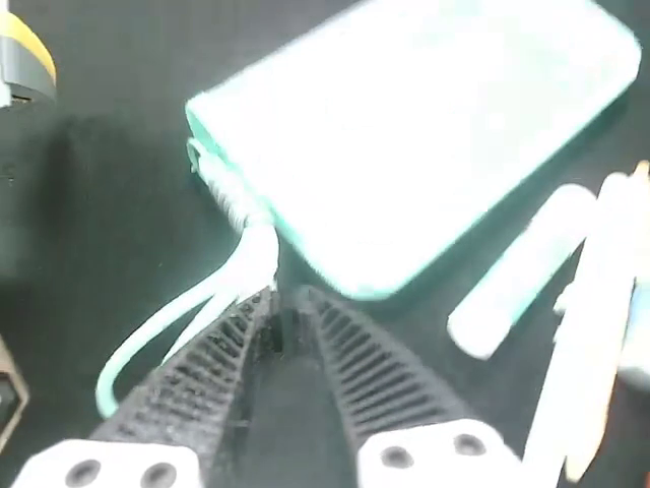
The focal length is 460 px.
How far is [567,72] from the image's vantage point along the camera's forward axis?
235 millimetres

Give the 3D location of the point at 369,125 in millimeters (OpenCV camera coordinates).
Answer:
(23, -52, 213)

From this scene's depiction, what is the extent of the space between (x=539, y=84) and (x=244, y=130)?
148 mm

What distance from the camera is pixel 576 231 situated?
205mm

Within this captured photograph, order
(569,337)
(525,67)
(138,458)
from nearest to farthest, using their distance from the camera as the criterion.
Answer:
(138,458) < (569,337) < (525,67)

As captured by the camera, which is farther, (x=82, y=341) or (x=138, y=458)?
(x=82, y=341)

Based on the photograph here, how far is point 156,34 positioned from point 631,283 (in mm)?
278

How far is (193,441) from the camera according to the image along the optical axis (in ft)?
0.262

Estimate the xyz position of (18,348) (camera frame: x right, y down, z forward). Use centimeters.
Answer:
(-12.1, 4.4, 18.5)

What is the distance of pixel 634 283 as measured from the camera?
7.55 inches

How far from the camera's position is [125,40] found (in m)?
0.271

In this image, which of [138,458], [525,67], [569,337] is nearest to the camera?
[138,458]

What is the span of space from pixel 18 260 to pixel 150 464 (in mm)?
171

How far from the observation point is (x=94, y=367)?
0.596 feet

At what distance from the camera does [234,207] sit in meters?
0.192

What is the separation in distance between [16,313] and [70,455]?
0.148 metres

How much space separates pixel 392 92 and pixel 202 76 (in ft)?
0.353

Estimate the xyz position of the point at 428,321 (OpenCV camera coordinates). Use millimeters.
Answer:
(45, 35, 191)

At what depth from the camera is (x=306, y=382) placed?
0.589 feet

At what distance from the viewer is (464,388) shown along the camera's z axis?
17.8cm

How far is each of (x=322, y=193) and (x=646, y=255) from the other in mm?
142

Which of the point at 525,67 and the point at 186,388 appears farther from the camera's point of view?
the point at 525,67
